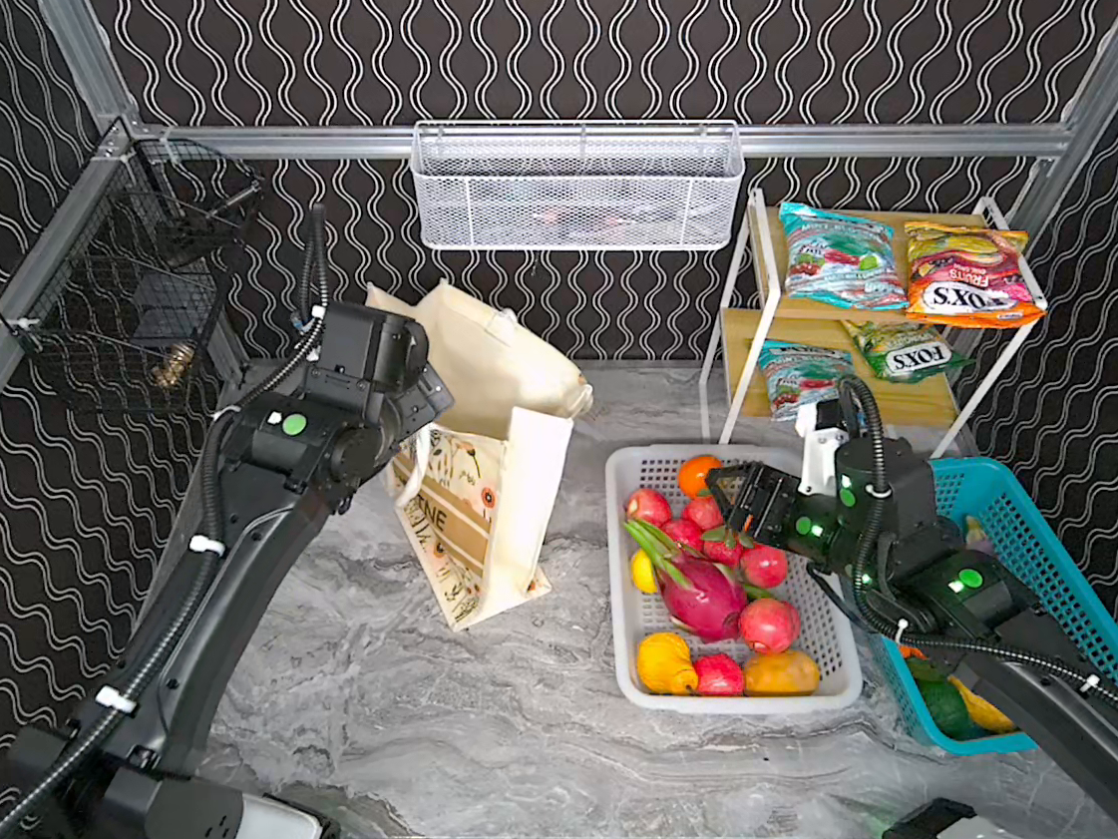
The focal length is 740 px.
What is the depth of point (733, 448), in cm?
99.4
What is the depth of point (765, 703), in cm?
82.7
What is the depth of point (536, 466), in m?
0.831
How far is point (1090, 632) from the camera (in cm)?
84.9
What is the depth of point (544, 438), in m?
0.817
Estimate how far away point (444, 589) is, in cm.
97.0
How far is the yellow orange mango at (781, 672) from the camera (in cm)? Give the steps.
True span ≈ 8.4 cm
Endpoints: (743, 672), (819, 672)
Span in the image = 819 − 743 = 76 px
Distance = focal length × true span / span in the image = 740 × 8.4 / 76 = 81.8 cm
